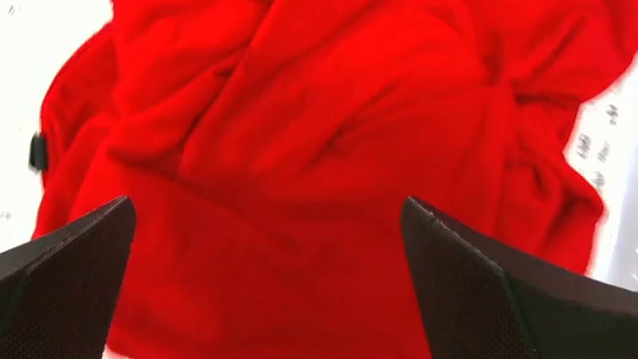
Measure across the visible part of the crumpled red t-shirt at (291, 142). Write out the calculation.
Real size ≈ 23.4 cm
Edges: (49, 142), (567, 142)
Size in the image = 567 − 49 = 518 px
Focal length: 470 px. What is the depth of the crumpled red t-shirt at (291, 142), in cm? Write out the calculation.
Distance from the camera = focal length × real size / size in the image = 470 × 23.4 / 518 = 21.2 cm
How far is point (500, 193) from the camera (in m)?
0.19
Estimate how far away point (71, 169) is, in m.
0.21
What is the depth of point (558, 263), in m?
0.20
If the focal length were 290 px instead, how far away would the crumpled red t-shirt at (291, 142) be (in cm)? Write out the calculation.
Distance from the camera = focal length × real size / size in the image = 290 × 23.4 / 518 = 13.1 cm
